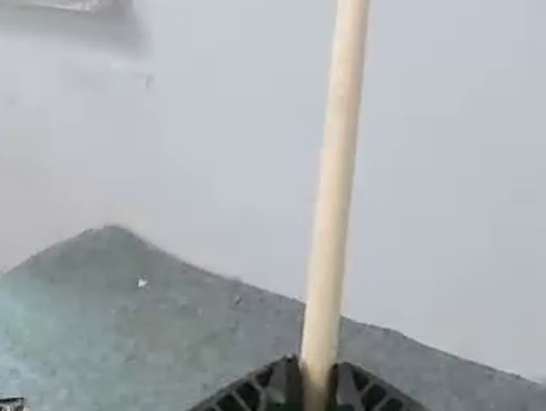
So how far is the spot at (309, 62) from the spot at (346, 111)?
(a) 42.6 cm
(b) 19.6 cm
(a) 42.6 cm
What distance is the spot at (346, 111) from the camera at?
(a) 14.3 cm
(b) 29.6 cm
(a) 14.3 cm
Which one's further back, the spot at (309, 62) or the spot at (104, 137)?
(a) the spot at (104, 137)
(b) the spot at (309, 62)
(a) the spot at (104, 137)
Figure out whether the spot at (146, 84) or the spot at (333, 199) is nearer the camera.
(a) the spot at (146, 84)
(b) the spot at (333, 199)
(b) the spot at (333, 199)
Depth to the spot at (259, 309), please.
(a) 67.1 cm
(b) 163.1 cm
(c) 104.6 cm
(a) 67.1 cm
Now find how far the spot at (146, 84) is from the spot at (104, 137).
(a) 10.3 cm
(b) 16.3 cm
(a) 10.3 cm
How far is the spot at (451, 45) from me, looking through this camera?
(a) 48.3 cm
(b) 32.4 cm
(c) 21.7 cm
(a) 48.3 cm
